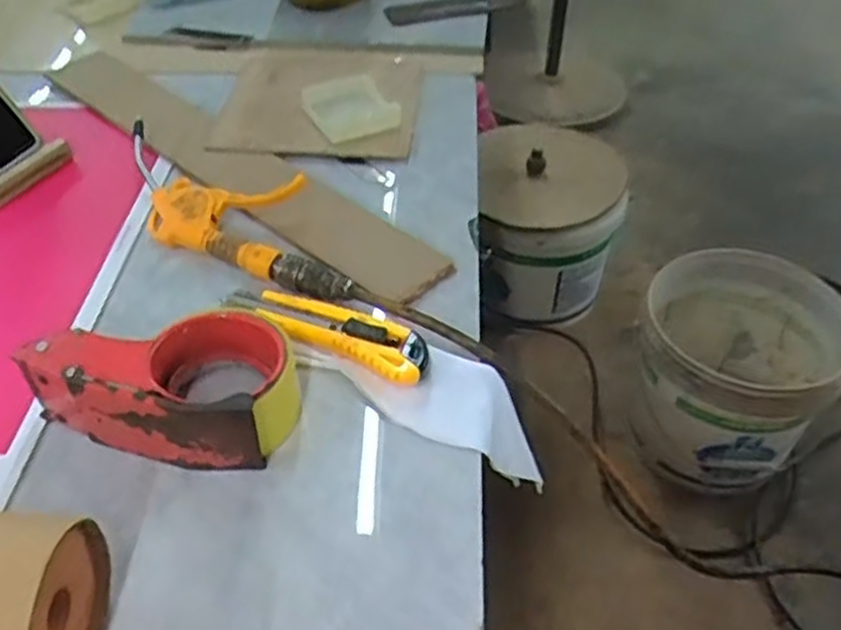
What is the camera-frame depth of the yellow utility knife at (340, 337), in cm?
52.6
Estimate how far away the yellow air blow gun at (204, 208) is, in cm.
61.6
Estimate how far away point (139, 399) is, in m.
0.448
